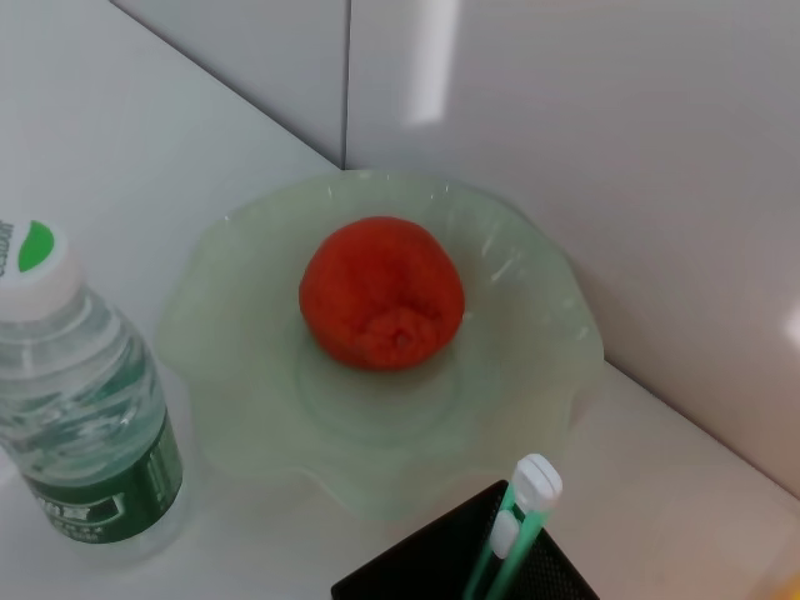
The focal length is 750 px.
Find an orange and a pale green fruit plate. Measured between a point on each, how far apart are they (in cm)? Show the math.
Orange: pixel (381, 293), depth ~ 39.2 cm
Pale green fruit plate: pixel (236, 411), depth ~ 39.8 cm
Gap across the image ~ 9.8 cm
Depth gap = 39.8 - 39.2 = 0.6 cm
Straight-line distance = sqrt(gap across the image**2 + depth gap**2) = sqrt(9.8**2 + 0.6**2) = 9.8 cm
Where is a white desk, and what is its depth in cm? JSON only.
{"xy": [86, 151], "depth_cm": 52.2}
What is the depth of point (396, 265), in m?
0.395
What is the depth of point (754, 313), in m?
0.358
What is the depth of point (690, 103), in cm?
32.7
